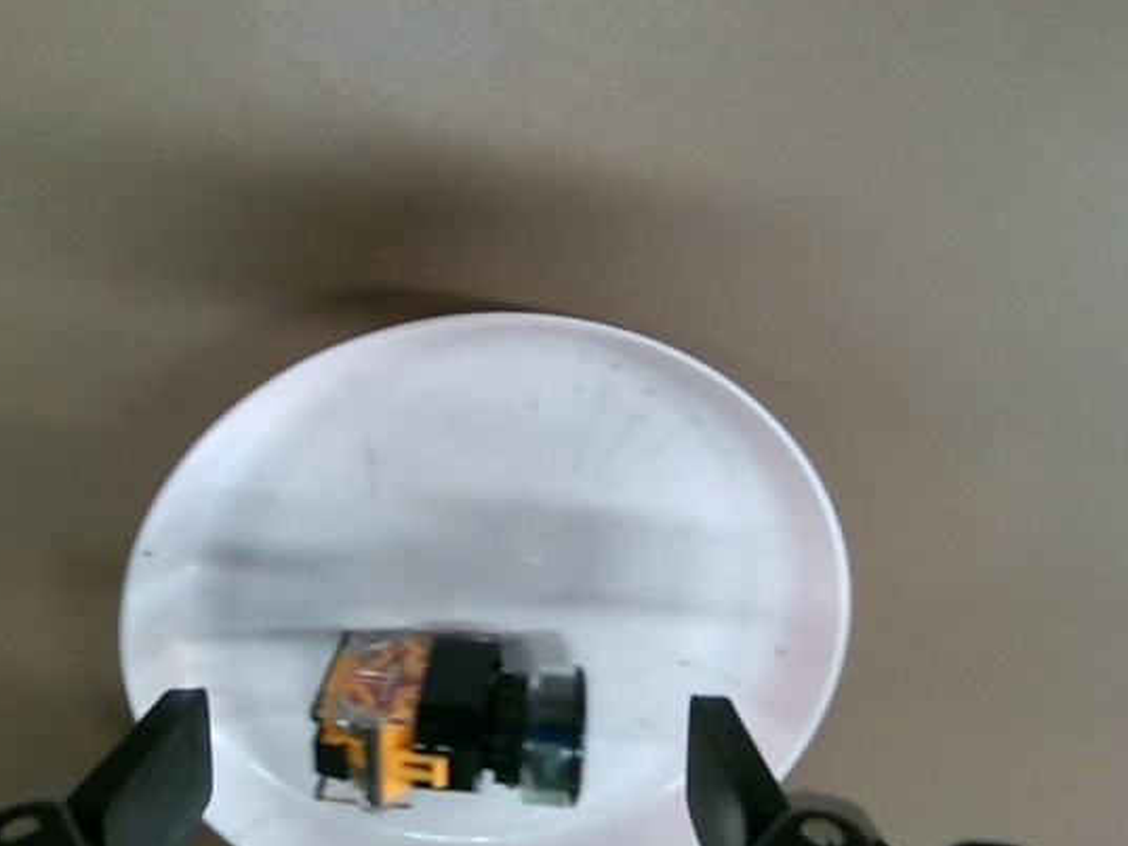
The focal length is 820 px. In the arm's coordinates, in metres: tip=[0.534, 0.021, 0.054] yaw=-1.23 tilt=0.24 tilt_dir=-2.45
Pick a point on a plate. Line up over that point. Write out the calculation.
Plate: at (550, 482)
Where the gripper would land: (449, 567)
Error right in the image ≈ 0.027 m
Error up in the image ≈ 0.024 m
Image right, in the arm's axes = (cos(yaw), sin(yaw)) = (cos(-1.23), sin(-1.23)) = (0.334, -0.942)
Image up, in the arm's axes = (-sin(yaw), cos(yaw)) = (0.942, 0.334)
Move = error right × image right + error up × image up = 0.027 × (0.334, -0.942) + 0.024 × (0.942, 0.334) = (0.032, -0.017) m
New position = tip + move = (0.534, 0.021) + (0.032, -0.017) = (0.566, 0.004) m
Distance to move = √(0.032² + (-0.017)²) = 0.036 m
Lined up to begin with (within 0.02 m)? 0.036 ≥ 0.02, so no
